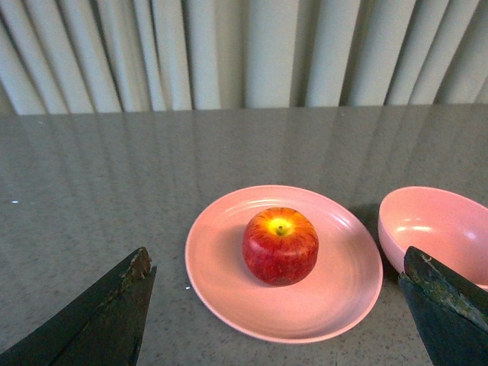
Wider than 2 inches? I mean the apple. (yes/no) yes
From the camera, how far is the plate? [inches] 11.7 inches
distance camera the apple
[inches] 10.2 inches
How far away does the bowl sit from the point where this was shot? [inches] 14.0 inches
